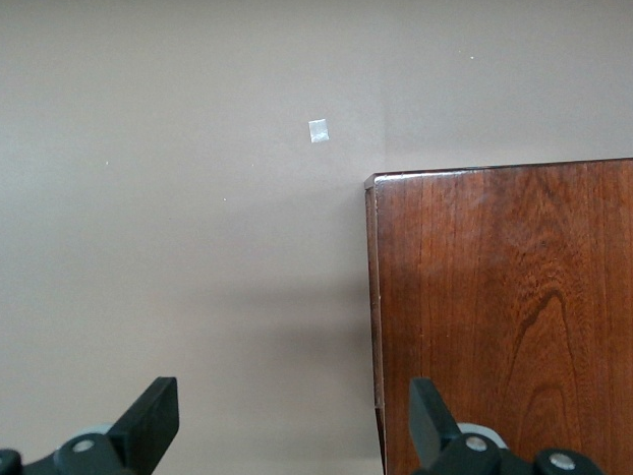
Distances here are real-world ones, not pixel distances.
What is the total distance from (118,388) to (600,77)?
0.83m

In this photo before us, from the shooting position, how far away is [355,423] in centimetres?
59.2

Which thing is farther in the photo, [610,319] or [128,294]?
[128,294]

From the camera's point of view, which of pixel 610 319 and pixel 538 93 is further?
pixel 538 93

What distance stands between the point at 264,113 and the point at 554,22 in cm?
40.3

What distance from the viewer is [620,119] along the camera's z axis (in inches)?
20.64

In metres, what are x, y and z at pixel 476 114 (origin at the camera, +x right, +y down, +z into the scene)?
(0.219, -0.168, 0.536)

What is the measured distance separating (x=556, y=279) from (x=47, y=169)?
26.37 inches

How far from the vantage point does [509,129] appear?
53.5 cm

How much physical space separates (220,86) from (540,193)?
42.9 cm

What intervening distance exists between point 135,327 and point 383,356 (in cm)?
41.1

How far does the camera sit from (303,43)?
0.54 meters

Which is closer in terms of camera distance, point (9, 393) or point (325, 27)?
point (325, 27)

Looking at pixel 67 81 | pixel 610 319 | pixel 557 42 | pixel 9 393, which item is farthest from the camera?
pixel 9 393

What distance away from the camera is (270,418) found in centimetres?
59.9

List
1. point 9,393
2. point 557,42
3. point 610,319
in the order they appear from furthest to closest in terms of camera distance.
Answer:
point 9,393 > point 557,42 > point 610,319

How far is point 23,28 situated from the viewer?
563mm

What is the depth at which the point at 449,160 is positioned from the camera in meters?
0.54

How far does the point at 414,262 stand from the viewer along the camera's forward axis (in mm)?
355

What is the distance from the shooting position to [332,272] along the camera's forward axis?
57.0cm

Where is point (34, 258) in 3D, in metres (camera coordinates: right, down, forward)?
(-0.430, 0.033, 0.598)

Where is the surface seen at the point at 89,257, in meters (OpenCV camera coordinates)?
(-0.343, 0.031, 0.592)

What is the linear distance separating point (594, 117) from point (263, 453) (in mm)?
681
